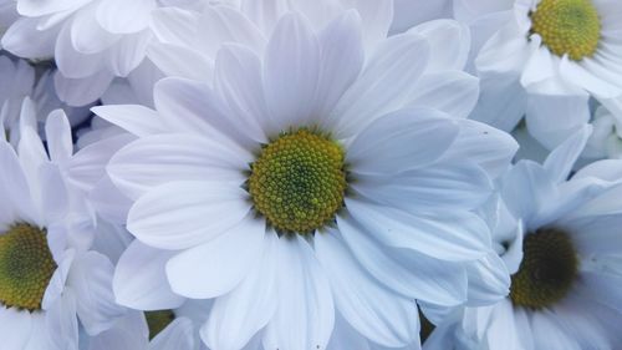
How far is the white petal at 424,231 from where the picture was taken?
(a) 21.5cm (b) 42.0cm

a

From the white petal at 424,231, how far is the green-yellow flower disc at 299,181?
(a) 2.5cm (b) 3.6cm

a

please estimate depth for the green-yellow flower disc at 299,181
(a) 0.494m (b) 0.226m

b

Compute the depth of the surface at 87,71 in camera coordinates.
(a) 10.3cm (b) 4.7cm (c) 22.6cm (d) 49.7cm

c

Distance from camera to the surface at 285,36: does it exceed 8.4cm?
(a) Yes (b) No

a

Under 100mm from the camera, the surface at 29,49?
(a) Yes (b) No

b

